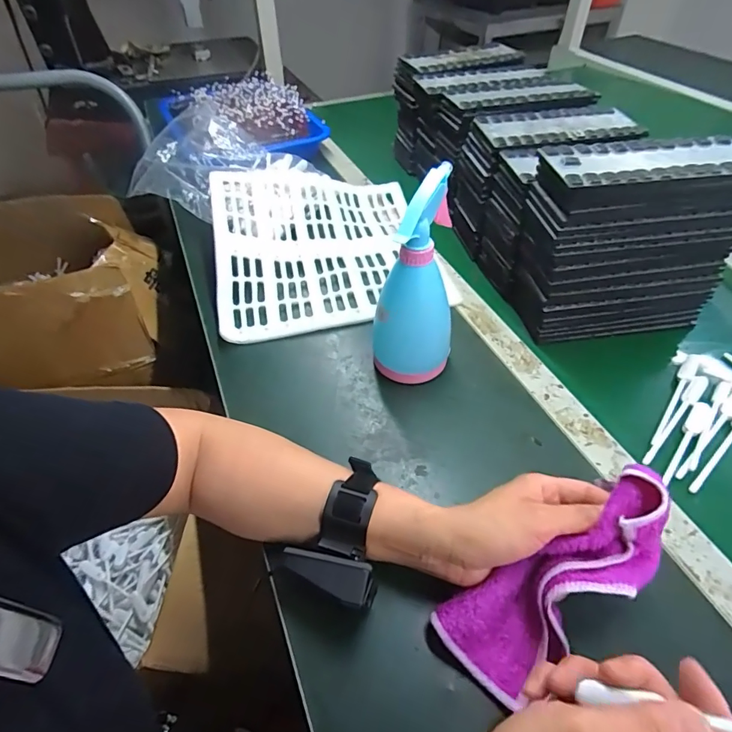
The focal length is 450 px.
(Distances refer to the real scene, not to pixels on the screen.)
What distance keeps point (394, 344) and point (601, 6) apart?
221.9 centimetres

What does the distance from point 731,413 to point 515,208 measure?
305 mm

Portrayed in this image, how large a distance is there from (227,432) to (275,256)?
315 mm

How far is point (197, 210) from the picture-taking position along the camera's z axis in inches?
27.24

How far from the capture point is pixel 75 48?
113.0cm

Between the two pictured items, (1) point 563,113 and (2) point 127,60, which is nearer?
(1) point 563,113

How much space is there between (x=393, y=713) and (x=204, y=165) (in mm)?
759

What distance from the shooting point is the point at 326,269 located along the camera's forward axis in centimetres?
61.3

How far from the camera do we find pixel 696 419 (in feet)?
1.470

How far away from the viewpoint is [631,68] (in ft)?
3.851

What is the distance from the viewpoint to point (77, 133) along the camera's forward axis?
115.6cm

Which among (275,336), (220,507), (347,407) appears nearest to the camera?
(220,507)

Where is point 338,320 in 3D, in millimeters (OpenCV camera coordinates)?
(-33, -56, 551)

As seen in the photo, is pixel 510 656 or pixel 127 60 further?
pixel 127 60

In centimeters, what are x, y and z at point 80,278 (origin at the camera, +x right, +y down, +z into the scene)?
(-44.1, -13.6, 69.8)

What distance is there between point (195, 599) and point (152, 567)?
19.9cm

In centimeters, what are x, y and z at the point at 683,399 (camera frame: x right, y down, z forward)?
(32.6, 3.5, 46.4)

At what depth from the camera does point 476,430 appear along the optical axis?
450 millimetres

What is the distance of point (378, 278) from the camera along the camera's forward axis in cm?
60.6

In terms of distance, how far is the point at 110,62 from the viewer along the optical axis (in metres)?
1.189

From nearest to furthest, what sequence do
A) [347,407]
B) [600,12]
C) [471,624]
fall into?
[471,624] < [347,407] < [600,12]

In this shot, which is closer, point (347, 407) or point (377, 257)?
point (347, 407)

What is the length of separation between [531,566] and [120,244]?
2.718 feet
